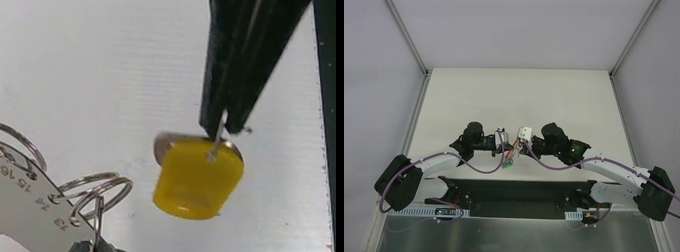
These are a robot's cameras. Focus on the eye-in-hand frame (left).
For the yellow-capped key @ (197, 179), the width is 0.023 metres.
The range from the camera to the yellow-capped key @ (197, 179) is 0.138 metres.
